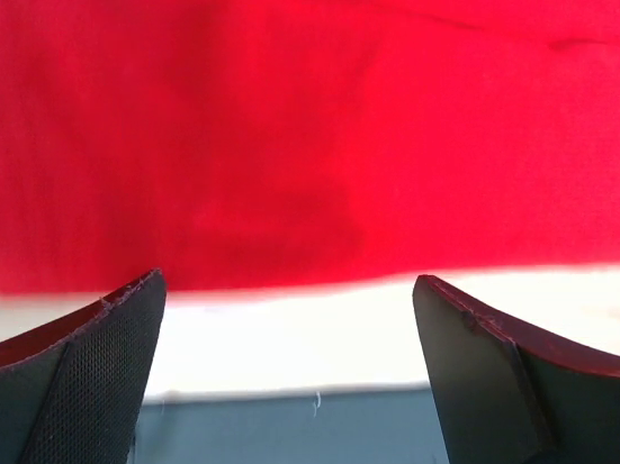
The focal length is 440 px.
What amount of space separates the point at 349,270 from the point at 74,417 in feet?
0.40

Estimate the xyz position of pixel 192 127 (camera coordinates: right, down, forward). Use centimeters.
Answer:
(-3.8, -3.4, 14.1)

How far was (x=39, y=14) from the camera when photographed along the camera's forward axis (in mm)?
117

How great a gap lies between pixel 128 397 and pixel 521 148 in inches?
6.78

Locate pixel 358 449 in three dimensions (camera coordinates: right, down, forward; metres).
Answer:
(0.027, 0.124, 0.250)

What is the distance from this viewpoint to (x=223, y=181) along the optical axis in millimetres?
153

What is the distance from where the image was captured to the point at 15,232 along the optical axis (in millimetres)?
138

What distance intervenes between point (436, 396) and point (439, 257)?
83 mm

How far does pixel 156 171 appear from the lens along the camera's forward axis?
0.473ft

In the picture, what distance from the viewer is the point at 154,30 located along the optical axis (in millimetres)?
125

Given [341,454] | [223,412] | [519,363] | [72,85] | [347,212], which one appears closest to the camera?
[519,363]

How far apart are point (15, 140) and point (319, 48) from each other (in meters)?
0.10

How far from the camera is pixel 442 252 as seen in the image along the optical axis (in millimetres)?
200

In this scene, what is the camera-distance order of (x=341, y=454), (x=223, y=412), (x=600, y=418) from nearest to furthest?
(x=600, y=418) → (x=223, y=412) → (x=341, y=454)

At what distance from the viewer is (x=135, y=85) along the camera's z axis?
0.13 m

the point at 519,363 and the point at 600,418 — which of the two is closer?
the point at 600,418

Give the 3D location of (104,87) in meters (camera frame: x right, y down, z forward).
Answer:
(-0.061, -0.043, 0.128)

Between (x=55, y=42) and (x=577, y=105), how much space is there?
0.632ft

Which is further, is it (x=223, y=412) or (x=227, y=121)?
(x=223, y=412)

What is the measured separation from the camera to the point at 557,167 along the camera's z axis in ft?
0.64

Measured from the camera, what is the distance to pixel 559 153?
193 millimetres

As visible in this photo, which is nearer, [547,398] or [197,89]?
[547,398]

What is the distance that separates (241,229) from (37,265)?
0.07 m
